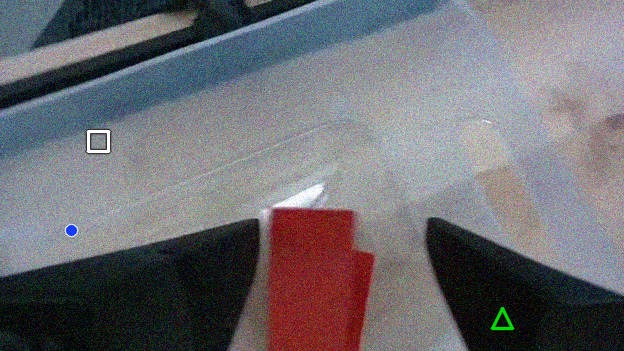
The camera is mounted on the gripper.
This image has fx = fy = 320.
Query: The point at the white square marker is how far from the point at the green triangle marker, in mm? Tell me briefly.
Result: Roughly 182 mm.
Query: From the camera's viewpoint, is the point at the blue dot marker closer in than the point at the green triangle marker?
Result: No
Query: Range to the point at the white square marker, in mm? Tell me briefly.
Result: About 158 mm from the camera.
